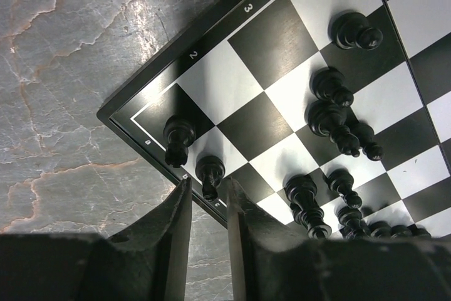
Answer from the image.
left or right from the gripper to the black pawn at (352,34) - Right.
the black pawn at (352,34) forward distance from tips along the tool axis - 3 cm.
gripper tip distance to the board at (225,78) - 6 cm.
